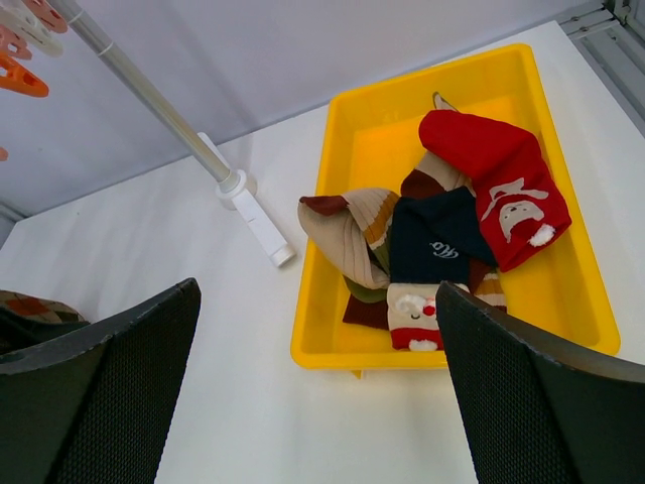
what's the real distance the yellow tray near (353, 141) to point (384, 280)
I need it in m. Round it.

0.25 m

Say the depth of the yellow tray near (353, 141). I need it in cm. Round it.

55 cm

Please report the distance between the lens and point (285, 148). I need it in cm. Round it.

62 cm

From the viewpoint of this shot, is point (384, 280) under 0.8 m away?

Yes

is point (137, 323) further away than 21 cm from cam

No

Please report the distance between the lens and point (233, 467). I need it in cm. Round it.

37 cm

